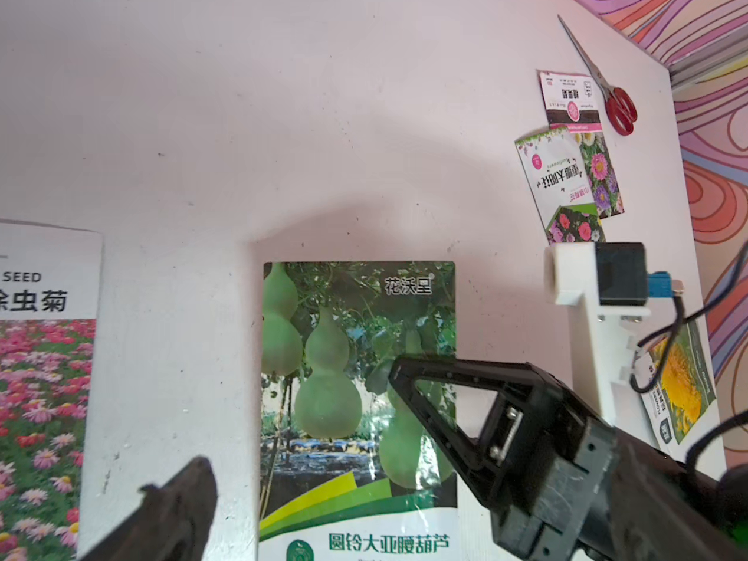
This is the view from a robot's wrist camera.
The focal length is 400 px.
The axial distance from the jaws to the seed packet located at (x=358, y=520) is 7.3 centimeters.
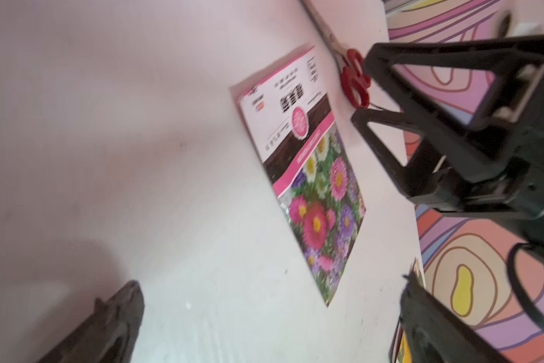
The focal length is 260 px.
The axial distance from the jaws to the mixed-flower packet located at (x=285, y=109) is 12.1 centimeters.
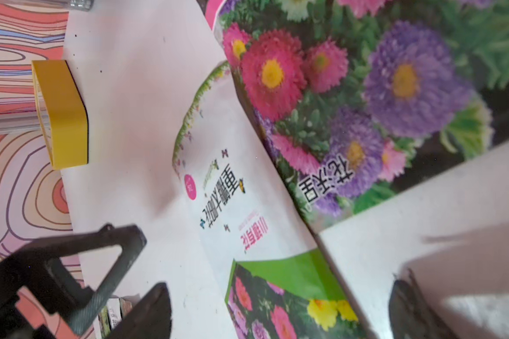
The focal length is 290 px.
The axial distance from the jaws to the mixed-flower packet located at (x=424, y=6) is 2.3 centimeters.
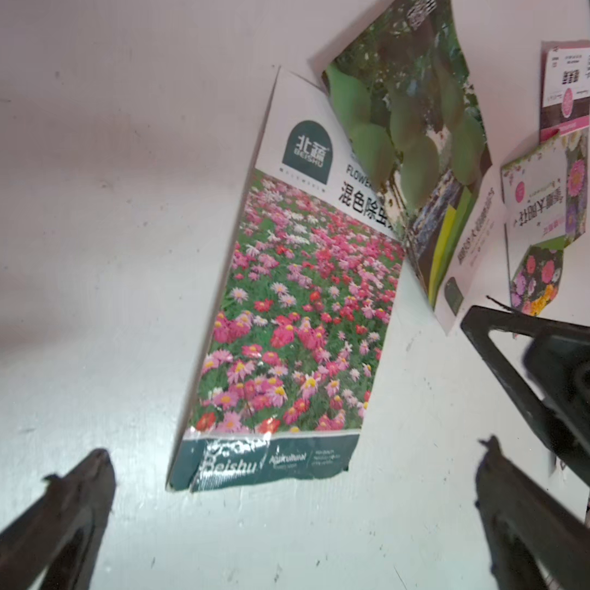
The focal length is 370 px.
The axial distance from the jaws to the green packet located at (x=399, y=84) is 15.3 centimeters.
